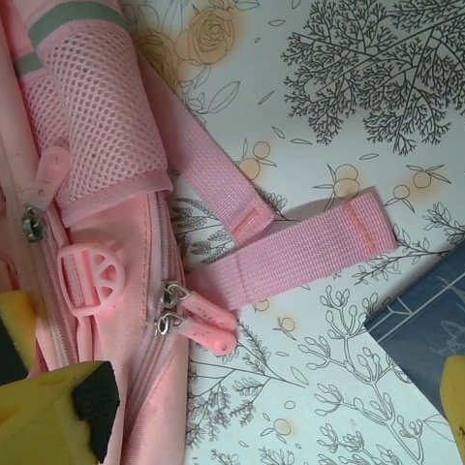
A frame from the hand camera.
If the photo is trimmed a little at a time from the bottom, which of the zip slider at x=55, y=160 or the pink buckle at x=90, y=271 gets cut off first?
the pink buckle
To approach the zip slider from its side facing toward the gripper, should you come in from the right or left, in the camera's view?
right
